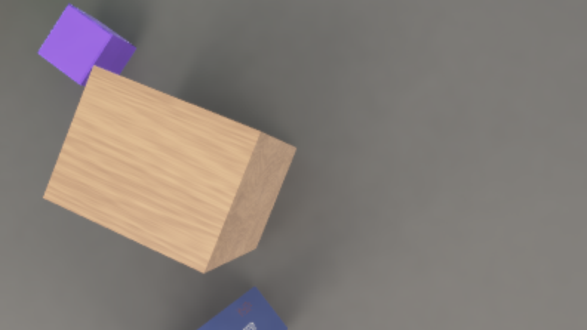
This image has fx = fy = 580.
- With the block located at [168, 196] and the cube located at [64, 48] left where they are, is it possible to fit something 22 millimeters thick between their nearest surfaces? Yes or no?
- yes
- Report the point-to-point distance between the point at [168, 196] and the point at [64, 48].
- ~127 millimeters
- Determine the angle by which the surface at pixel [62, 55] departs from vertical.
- ~90°
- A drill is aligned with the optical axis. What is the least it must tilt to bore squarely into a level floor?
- ~9°
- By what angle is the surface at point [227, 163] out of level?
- ~0°
